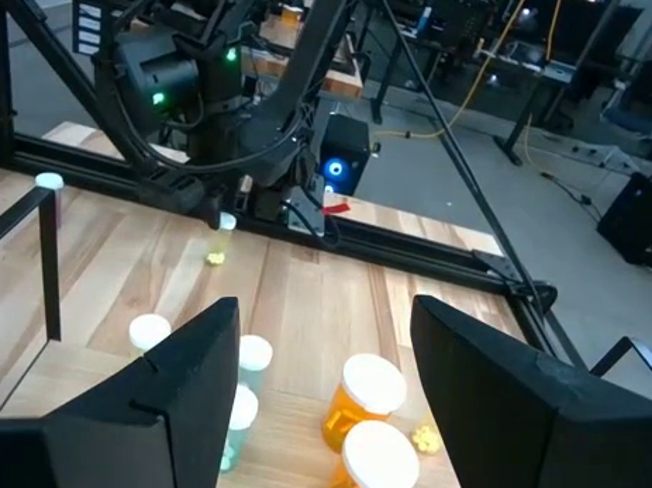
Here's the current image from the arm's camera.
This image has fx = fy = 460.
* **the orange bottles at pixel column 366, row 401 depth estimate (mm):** 302
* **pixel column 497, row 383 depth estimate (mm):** 74
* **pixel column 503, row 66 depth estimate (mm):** 3670
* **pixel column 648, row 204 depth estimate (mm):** 2923
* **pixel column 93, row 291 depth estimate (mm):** 446
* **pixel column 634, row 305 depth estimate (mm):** 2503
